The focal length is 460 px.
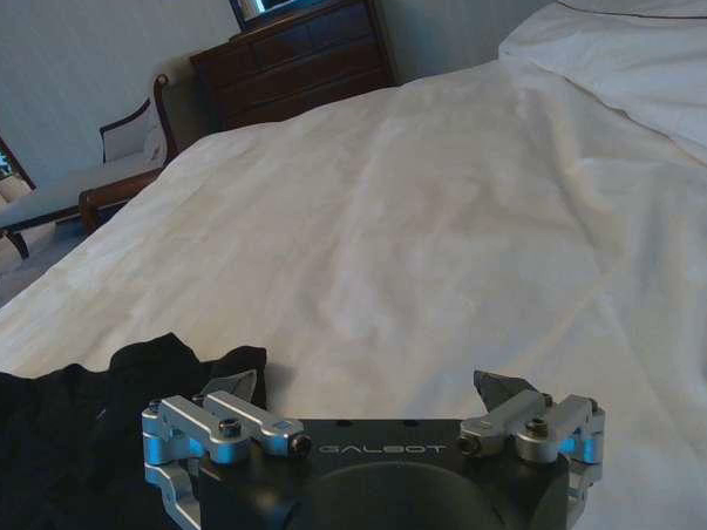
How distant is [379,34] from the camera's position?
2.61m

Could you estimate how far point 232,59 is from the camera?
2756 millimetres

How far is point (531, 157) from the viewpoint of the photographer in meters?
0.59

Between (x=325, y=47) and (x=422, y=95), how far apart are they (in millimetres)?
1803

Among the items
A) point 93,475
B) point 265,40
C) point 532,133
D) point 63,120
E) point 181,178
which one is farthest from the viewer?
point 63,120

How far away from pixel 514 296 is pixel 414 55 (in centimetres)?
306.2

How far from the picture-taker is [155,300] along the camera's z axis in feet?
1.93

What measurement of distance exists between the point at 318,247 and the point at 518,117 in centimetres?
39.9

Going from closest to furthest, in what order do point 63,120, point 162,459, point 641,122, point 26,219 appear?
point 162,459
point 641,122
point 26,219
point 63,120

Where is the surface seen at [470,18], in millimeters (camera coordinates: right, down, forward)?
(744, -1566, 2934)

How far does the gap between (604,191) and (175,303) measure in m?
0.51

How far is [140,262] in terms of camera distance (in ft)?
2.33

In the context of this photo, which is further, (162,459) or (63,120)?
(63,120)

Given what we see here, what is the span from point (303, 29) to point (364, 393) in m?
2.71

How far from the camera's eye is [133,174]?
2.97 m

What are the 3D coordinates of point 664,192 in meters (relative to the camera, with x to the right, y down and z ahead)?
(0.287, -0.067, 0.427)

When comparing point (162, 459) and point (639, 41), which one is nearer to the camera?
point (162, 459)

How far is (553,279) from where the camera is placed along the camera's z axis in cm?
39.1

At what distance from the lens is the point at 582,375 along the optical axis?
307mm

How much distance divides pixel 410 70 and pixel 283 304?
3009 mm

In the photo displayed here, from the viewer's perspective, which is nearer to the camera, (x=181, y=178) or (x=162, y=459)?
(x=162, y=459)

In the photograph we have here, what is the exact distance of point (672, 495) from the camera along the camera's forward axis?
0.725 ft

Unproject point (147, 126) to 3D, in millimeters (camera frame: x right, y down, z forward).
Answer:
(-1498, -1010, 3304)
